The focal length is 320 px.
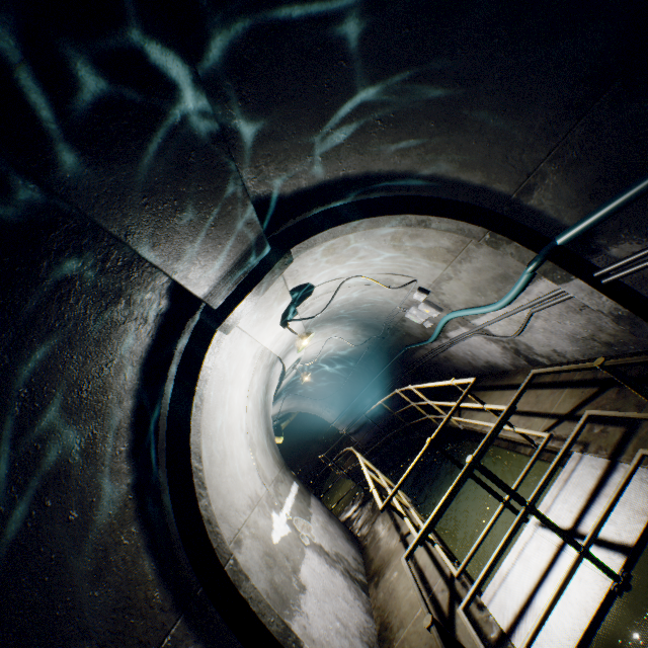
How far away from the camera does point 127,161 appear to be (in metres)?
1.47

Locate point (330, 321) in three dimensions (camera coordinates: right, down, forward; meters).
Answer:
(0.17, -0.06, 8.25)

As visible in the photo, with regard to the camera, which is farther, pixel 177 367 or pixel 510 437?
pixel 510 437

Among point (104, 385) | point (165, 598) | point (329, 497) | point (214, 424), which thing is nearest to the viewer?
point (104, 385)

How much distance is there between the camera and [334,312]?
7.58 metres

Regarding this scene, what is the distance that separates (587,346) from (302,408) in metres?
10.8

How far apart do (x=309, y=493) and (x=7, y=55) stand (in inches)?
313

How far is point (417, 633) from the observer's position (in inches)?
143

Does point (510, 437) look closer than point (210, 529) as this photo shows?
No

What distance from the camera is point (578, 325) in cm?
401

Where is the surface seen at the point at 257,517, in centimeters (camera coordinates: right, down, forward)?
(-89, 260, 434)

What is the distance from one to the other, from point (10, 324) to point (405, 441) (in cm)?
1016

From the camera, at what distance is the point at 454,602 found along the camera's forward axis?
3471 millimetres

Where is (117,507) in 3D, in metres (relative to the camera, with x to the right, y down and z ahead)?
(-1.37, 1.23, 2.16)

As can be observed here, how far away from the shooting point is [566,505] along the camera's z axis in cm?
312

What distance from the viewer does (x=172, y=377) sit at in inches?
117

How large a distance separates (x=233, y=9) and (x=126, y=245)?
1.30 meters

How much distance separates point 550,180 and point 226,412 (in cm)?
448

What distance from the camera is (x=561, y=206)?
2.84 m

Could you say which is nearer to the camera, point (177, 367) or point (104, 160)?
point (104, 160)

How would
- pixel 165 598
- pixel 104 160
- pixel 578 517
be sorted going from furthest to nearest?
pixel 578 517 > pixel 165 598 > pixel 104 160

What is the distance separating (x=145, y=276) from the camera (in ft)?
7.15

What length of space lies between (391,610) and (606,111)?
18.8 feet
